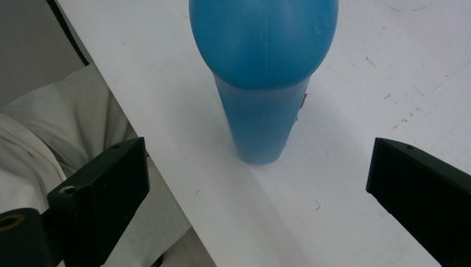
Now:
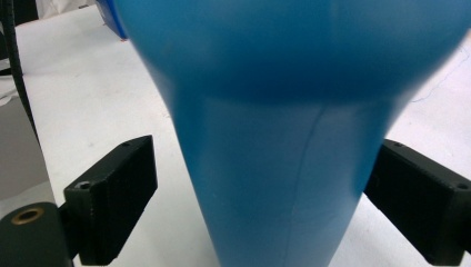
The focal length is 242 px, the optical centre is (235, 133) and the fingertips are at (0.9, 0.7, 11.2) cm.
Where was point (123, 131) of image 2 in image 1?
[151, 31]
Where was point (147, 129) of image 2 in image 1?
[170, 29]
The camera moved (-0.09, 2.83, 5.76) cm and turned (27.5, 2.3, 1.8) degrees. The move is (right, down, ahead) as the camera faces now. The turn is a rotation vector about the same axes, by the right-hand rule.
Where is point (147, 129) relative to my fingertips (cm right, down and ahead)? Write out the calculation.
In image 1: (170, 29)
Lens distortion: small
Corrected for the turn = (170, 29) rotated by (-27.5, -2.3, -1.8) degrees = (164, 153)
Disparity in y = 153 − 129 = 24 px
Pixels from centre = 153 − 133 = 20 px
Depth = (focal length × move down − pixels from centre × move ahead) / disparity = (242 × 2.83 − 20 × 5.76) / 24 = (684.86 − 115.2) / 24 = 569.66 / 24 = 23.7 cm
Right of the camera = (x − centre x) × depth / focal length = (147 − 235) × 23.7 / 242 = -8.6 cm
Down from the camera = (y − centre y) × depth / focal length = (129 − 133) × 23.7 / 242 = -0.4 cm
Offset = (right, down, depth) − fingertips = (-8.6, -0.4, 23.7) − (0.9, 0.7, 11.2) = (-9.5, -1.1, 12.5) cm
Between the fingers? no
